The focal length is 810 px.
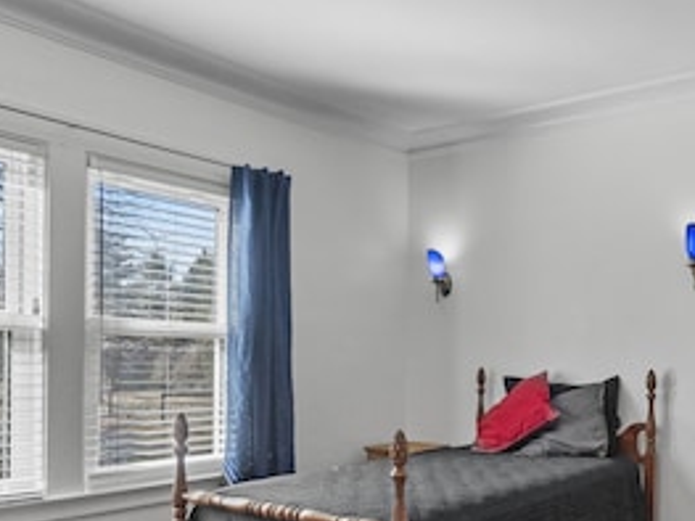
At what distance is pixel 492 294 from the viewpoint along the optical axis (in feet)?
15.0

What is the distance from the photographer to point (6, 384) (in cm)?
333

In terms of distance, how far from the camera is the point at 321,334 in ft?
14.7

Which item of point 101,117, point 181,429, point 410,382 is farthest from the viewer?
point 410,382

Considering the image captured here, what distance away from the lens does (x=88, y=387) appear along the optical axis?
354cm

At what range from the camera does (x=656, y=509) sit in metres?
3.75

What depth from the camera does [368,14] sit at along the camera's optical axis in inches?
133

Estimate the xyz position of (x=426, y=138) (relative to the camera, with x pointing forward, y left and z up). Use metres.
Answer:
(4.96, -0.50, 0.71)

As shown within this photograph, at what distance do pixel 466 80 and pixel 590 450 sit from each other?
1.89 meters

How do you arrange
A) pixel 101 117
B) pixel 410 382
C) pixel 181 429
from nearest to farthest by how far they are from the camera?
pixel 181 429
pixel 101 117
pixel 410 382

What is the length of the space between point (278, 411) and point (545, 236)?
5.58ft

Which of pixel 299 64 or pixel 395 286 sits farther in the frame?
pixel 395 286

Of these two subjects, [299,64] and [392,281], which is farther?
[392,281]

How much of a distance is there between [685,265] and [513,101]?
4.09 feet

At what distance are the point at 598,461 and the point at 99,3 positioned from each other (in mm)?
2795

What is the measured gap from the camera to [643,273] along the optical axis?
13.0ft

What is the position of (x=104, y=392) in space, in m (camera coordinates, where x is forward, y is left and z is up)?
(3.61, 1.02, -0.58)

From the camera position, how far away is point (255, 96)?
168 inches

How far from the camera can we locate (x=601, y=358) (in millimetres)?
4063

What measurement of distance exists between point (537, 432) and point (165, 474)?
1767 millimetres

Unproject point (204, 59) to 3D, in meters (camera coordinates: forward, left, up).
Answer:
(3.89, 0.61, 0.88)

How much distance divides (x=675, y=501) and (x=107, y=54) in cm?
329
